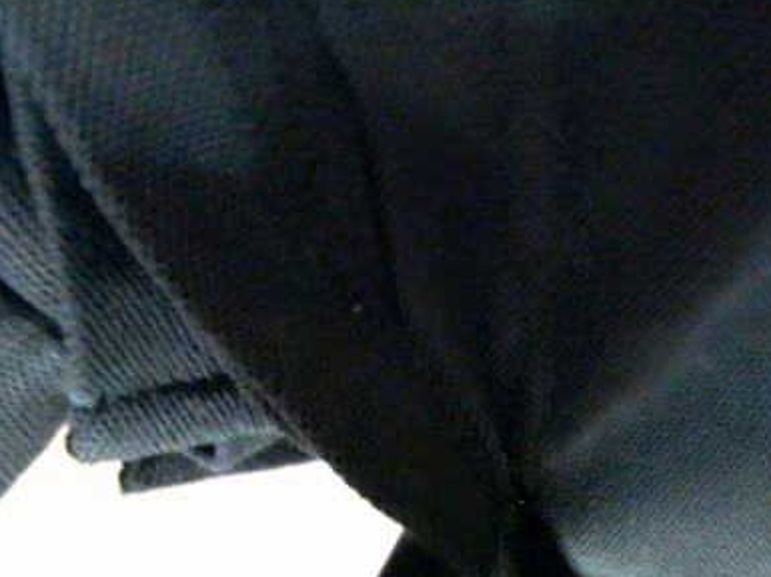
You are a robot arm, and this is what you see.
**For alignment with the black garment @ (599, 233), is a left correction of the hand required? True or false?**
False

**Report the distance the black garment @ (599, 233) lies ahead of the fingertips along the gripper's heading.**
About 2cm

